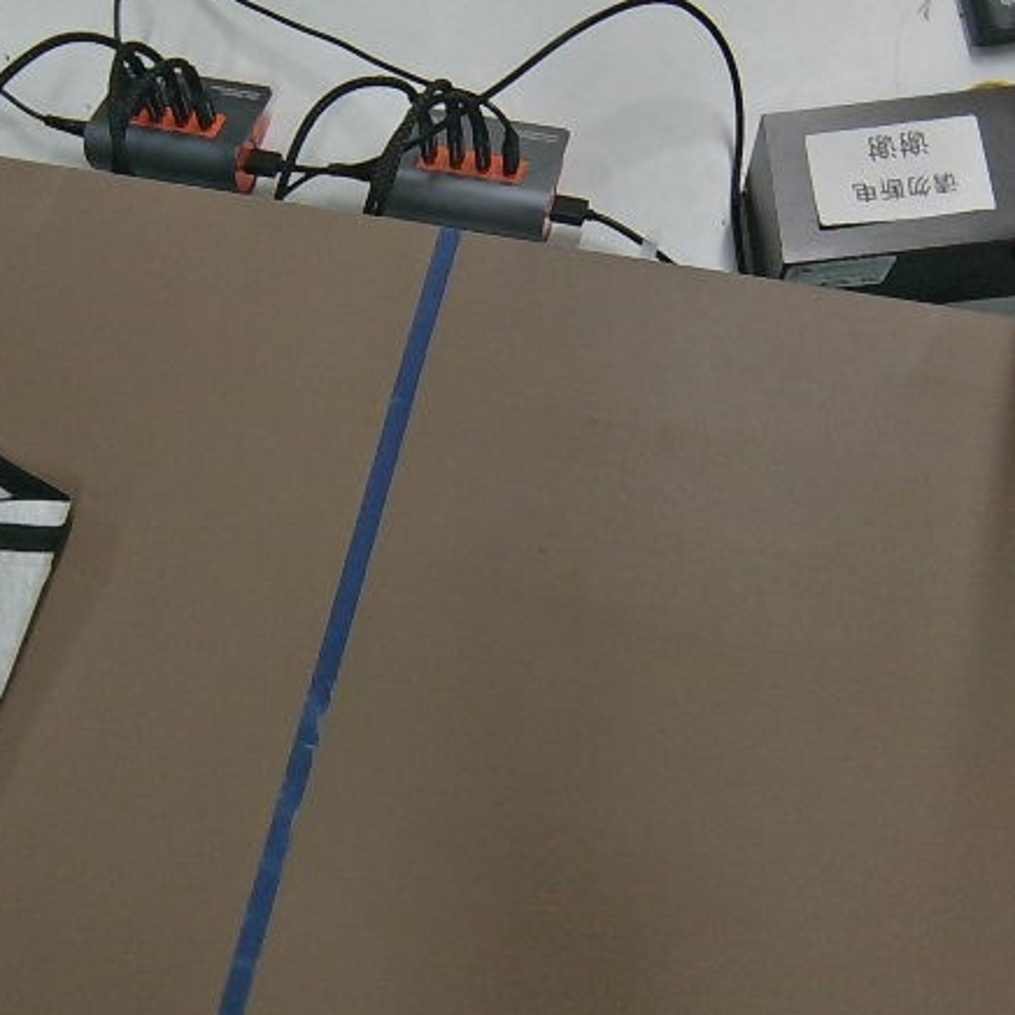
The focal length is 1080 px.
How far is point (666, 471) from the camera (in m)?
0.45
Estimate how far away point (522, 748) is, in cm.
42.9
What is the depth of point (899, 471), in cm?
43.9
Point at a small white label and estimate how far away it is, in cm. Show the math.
Position in the image: (899, 171)
Endpoints: (812, 182), (986, 161)
Apparent size = sqrt((986 - 812)^2 + (182 - 161)^2) = 175 px
Physical size ≈ 8.0 cm
Distance = focal length * physical size / apparent size = 1080 * 8.0 / 175 = 49.4 cm
